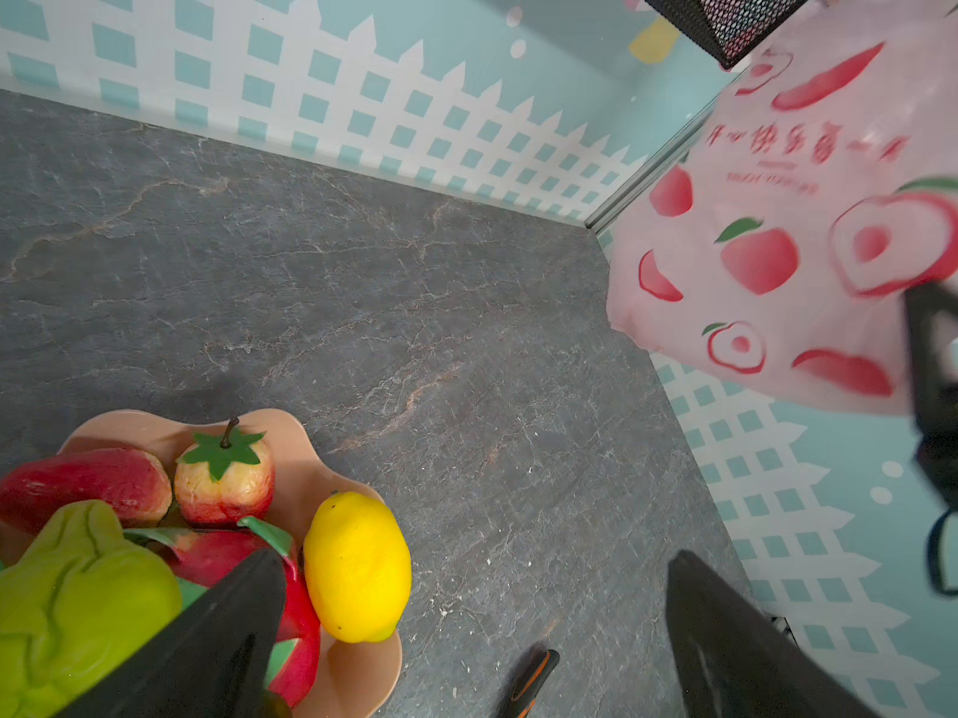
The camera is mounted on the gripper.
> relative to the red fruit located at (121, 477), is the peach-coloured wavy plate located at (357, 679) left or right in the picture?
Right
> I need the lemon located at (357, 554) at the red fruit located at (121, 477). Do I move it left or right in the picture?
Left
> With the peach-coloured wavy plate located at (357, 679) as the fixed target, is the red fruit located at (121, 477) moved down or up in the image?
Down
